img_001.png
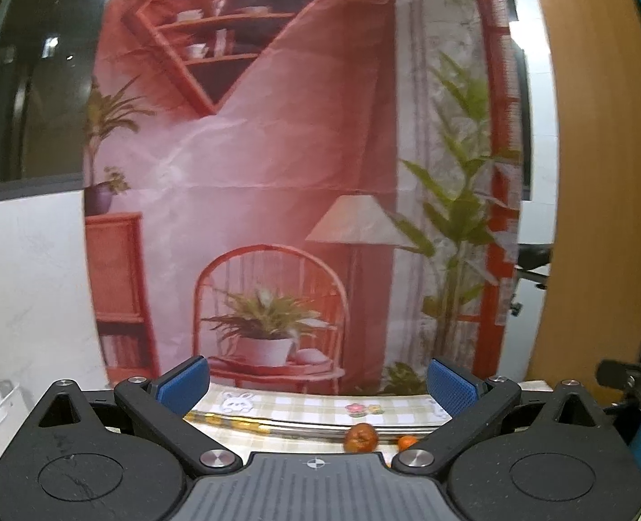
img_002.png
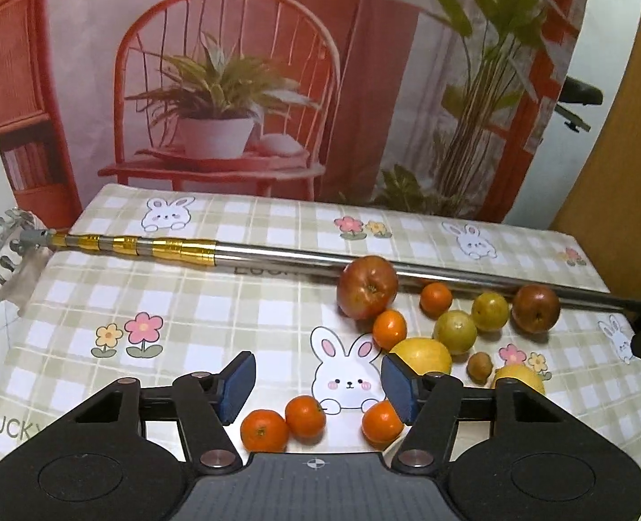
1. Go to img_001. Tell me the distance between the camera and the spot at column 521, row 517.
3.6 cm
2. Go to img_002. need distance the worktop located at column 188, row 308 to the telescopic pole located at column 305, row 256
14.0 cm
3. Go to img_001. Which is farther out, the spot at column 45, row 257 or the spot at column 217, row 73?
the spot at column 45, row 257
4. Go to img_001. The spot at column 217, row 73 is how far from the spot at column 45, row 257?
94.3 cm
